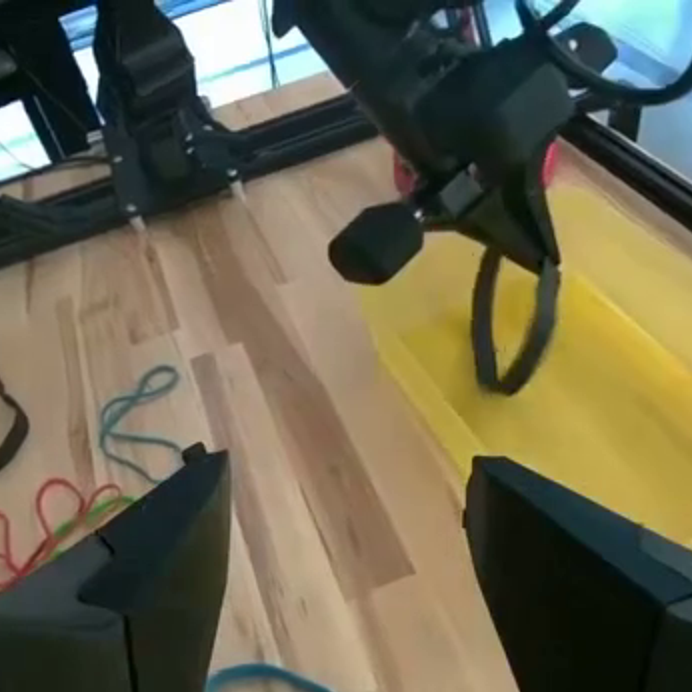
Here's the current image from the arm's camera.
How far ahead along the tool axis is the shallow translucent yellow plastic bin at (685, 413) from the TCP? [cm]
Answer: Approx. 27.1 centimeters
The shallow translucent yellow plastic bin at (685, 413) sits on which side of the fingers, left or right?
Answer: Right
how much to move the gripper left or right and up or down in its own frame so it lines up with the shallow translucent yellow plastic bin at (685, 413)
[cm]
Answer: 23.2 centimeters to the right, 11.5 centimeters down
